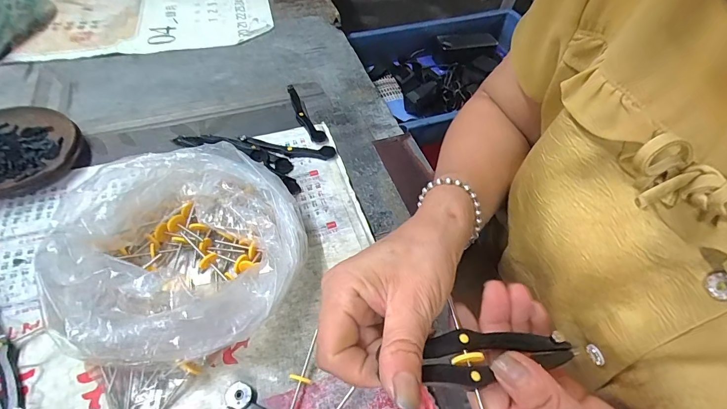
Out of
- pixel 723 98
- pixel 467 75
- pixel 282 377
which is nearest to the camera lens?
pixel 723 98

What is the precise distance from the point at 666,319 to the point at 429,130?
1.516ft

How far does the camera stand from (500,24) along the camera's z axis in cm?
84.3

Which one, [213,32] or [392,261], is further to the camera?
[213,32]

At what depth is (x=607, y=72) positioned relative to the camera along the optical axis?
0.665 feet

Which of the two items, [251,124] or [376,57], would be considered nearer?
[251,124]

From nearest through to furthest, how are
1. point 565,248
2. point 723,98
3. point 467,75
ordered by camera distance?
point 723,98, point 565,248, point 467,75

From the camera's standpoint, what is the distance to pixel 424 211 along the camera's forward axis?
255 mm

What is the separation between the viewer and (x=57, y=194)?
371 mm

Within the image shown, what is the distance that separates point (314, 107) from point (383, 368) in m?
0.360

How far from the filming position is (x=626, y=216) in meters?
0.208

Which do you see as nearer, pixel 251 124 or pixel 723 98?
pixel 723 98

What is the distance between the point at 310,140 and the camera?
16.81 inches

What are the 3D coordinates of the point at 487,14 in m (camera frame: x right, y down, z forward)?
(0.270, -0.415, 0.815)

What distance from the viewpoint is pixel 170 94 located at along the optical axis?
1.532ft

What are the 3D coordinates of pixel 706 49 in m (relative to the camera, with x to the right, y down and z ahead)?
(0.157, -0.071, 0.171)

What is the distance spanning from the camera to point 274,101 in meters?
0.472

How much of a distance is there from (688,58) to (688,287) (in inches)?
4.37

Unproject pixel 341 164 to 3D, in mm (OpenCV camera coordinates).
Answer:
(-24, -44, 406)

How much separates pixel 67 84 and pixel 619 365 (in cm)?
62.9

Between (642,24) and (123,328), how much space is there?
0.341 metres

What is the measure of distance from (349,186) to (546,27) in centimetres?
21.7

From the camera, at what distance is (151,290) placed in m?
0.242
